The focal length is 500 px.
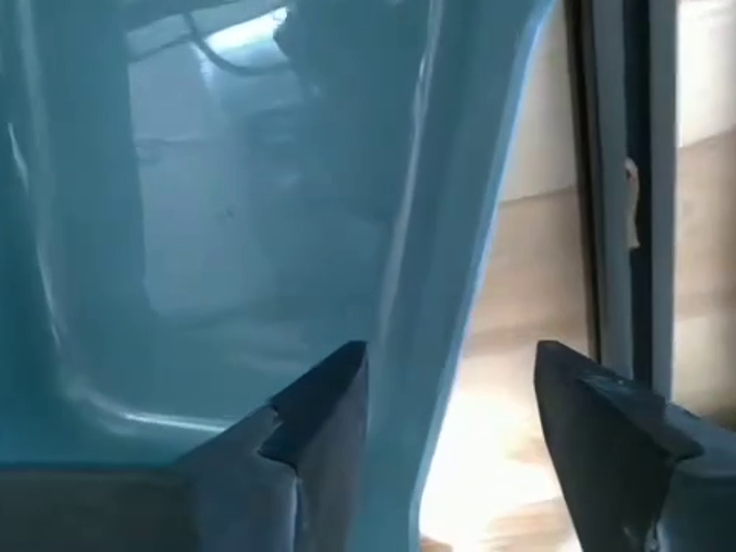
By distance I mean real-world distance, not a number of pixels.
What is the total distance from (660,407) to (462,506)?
15.3cm

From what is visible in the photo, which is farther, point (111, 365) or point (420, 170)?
point (111, 365)

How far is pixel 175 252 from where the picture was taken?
162 mm

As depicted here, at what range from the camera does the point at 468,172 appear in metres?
0.14

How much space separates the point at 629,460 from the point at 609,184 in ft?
0.31

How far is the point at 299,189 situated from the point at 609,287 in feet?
0.33

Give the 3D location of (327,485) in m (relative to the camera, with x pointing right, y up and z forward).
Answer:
(-0.006, -0.031, 0.073)

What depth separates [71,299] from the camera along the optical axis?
0.17 meters

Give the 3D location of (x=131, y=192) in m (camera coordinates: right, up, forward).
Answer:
(-0.071, 0.025, 0.155)

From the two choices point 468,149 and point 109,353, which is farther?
point 109,353

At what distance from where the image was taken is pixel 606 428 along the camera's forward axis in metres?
0.07

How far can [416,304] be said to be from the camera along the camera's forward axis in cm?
16.2

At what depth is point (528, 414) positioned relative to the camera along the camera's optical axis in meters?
0.18

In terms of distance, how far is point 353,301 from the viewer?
0.16 metres

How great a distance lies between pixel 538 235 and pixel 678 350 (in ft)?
0.22

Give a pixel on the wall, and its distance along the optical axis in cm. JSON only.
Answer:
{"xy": [433, 262], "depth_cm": 15.6}

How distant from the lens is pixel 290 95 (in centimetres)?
13.9
